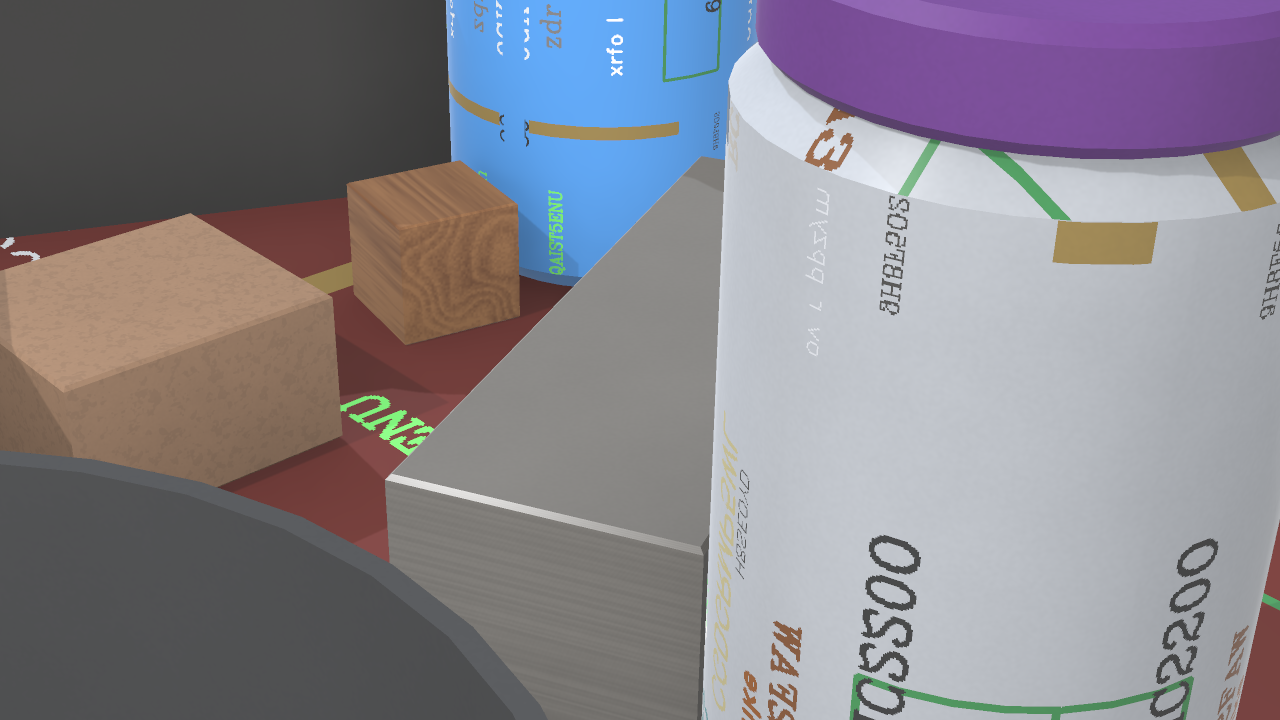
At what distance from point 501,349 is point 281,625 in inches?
9.21

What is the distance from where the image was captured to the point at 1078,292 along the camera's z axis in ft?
0.644

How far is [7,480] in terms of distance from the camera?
8.66 inches

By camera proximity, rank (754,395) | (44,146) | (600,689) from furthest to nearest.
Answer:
(44,146) → (600,689) → (754,395)

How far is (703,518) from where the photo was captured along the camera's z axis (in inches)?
11.16

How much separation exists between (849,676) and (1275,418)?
0.061 m

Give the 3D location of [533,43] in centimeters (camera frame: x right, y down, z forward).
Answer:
(-2.6, -7.7, 44.2)

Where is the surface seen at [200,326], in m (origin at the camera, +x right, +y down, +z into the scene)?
(-0.091, -0.007, 0.377)

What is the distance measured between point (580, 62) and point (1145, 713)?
0.255 m

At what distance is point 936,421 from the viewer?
0.208 meters

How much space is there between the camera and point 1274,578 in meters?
0.367

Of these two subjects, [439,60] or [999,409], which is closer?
[999,409]

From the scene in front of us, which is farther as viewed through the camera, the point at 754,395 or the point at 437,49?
the point at 437,49

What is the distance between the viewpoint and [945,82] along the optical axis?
0.193 metres

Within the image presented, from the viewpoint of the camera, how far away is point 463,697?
0.191 metres

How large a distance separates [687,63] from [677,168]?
2.7cm

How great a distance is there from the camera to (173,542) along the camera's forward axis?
21.8 cm
